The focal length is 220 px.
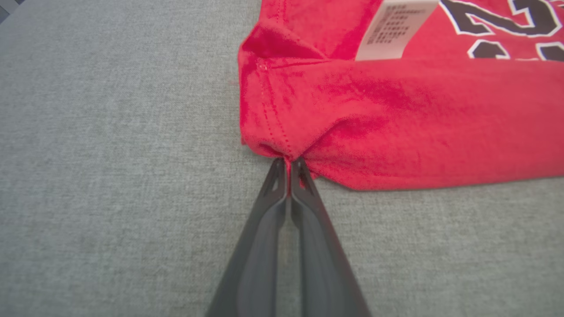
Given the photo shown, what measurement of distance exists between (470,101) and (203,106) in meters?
0.134

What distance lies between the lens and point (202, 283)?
86 millimetres

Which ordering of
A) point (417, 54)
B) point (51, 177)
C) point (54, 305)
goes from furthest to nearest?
point (417, 54) > point (51, 177) > point (54, 305)

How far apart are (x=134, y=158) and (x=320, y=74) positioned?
10.2cm

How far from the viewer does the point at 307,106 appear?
0.102 meters

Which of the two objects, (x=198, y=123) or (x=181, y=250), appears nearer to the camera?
(x=181, y=250)

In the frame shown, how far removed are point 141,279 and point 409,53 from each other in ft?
0.604

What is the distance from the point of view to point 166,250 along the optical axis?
0.091 metres

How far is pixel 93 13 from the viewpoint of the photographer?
166 mm

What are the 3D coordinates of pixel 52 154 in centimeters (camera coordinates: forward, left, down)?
(11.0, 12.4, 0.2)

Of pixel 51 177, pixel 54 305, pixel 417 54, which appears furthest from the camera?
pixel 417 54

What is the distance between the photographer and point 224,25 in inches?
5.83

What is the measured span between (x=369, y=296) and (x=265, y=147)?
0.075m

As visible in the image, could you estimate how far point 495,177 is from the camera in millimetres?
98

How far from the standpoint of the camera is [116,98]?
0.405ft

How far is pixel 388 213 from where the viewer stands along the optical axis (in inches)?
3.72

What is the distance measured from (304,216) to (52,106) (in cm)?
16.4

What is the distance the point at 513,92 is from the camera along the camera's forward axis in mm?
102

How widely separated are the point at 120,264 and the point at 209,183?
0.164ft

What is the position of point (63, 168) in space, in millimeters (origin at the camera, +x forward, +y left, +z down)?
(106, 113, 9)

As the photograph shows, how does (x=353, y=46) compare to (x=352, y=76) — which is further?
(x=353, y=46)

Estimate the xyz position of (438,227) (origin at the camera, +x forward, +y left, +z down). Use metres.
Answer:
(0.092, -0.068, 0.033)

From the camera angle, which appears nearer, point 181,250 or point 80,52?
point 181,250
